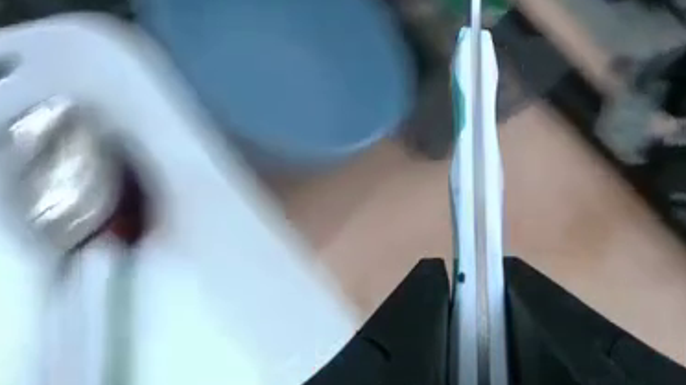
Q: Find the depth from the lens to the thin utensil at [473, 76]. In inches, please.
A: 4 inches
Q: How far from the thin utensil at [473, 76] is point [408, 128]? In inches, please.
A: 13 inches
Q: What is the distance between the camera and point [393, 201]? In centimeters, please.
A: 41 centimeters
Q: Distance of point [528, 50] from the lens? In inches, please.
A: 18 inches
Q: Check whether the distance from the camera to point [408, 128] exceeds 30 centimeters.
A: yes
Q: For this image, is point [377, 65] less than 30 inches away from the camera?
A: yes
